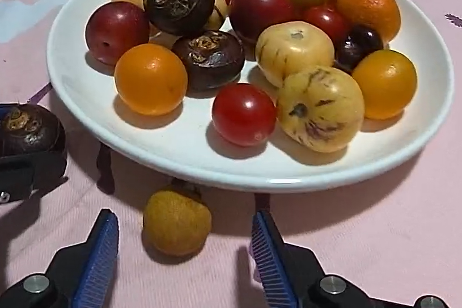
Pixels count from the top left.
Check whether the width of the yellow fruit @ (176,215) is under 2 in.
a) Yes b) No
a
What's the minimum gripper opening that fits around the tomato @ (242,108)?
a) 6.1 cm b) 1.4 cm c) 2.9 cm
c
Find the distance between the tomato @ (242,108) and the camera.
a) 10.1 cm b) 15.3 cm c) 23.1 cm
b
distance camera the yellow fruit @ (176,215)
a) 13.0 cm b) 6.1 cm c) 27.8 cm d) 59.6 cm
a
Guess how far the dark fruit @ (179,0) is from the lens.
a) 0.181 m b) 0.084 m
a
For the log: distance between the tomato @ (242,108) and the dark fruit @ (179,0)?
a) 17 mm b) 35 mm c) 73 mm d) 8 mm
c
